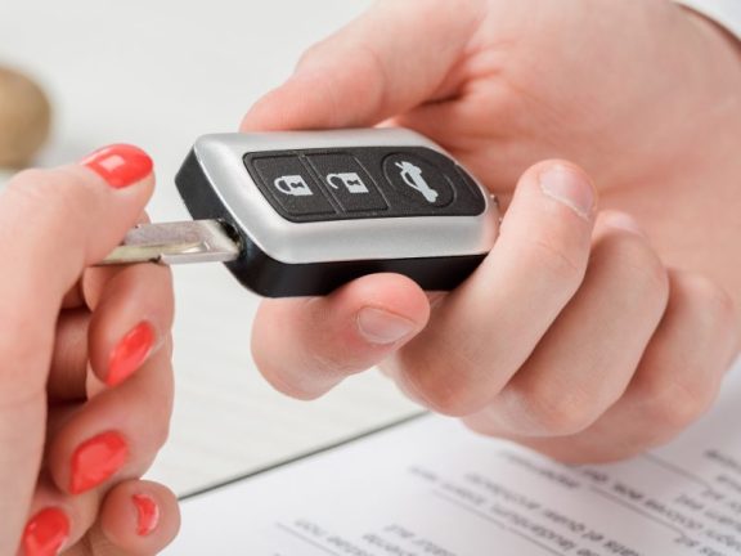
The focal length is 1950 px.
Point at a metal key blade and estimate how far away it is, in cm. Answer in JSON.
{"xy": [175, 243], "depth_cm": 36.7}
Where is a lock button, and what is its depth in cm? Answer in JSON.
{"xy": [291, 188], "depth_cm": 38.6}
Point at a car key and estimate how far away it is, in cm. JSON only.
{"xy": [322, 210], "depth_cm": 38.4}
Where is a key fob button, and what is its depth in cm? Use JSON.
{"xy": [347, 183], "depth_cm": 39.7}
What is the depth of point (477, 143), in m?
0.50
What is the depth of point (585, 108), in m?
0.51
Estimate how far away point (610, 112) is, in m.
0.51
